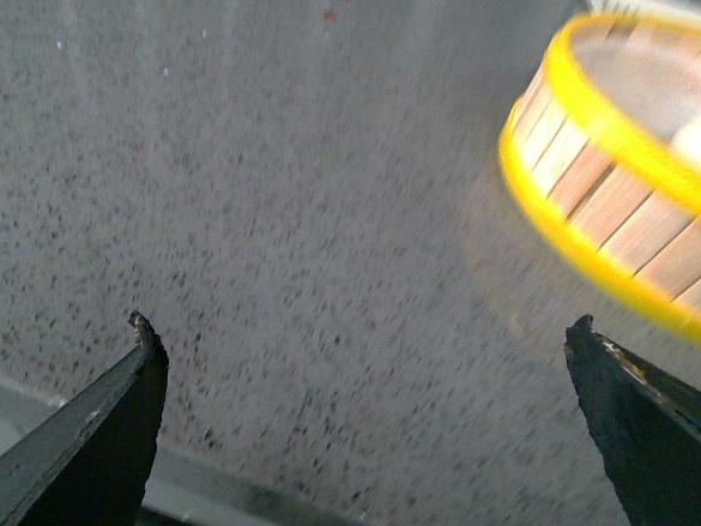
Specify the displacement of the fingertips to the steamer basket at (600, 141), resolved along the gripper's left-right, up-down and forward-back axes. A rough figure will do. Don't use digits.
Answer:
one hundred twenty-three millimetres right; one millimetre up; one hundred thirty-seven millimetres forward
